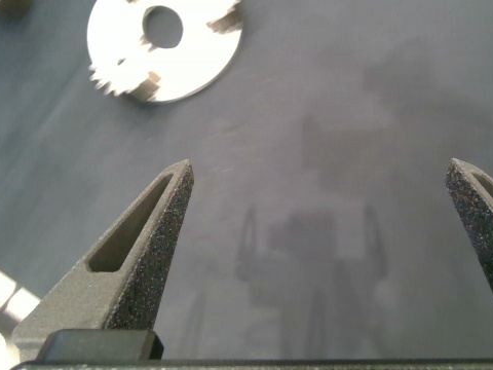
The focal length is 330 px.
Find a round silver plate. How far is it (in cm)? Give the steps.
Pixel: (146, 71)
Edge pixels: (88, 50), (235, 50)
Size in the image = 235 - 88 = 147 px
Real size ≈ 14.5 cm
Depth = focal length * real size / size in the image = 330 * 14.5 / 147 = 32.6 cm
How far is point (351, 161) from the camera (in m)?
0.308
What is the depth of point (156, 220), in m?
0.093
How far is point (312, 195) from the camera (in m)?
0.307
